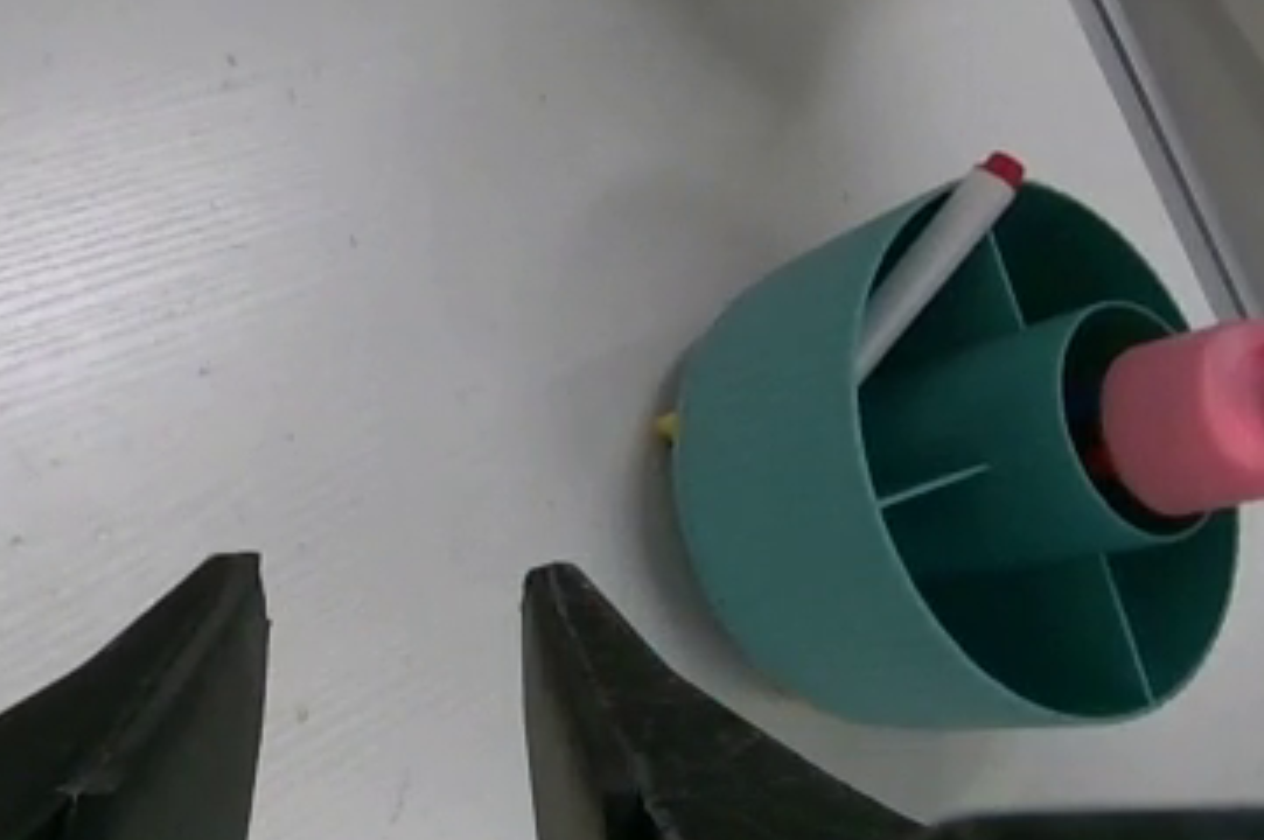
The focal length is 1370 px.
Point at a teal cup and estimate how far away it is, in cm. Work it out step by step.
Position in the image: (961, 540)
Endpoints: (876, 222), (1013, 726)
Size in pixels = sqrt((1013 - 876)^2 + (726 - 222)^2) = 522 px
True size ≈ 13.2 cm
Depth = focal length * true size / size in pixels = 1370 * 13.2 / 522 = 34.6 cm
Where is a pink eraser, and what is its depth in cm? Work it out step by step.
Position in the image: (1216, 414)
Endpoints: (1201, 334), (1239, 502)
Size in pixels = sqrt((1239 - 1201)^2 + (502 - 334)^2) = 172 px
True size ≈ 3.9 cm
Depth = focal length * true size / size in pixels = 1370 * 3.9 / 172 = 31.1 cm
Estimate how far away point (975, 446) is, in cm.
34.8
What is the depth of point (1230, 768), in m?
0.515
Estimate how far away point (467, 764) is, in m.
0.367
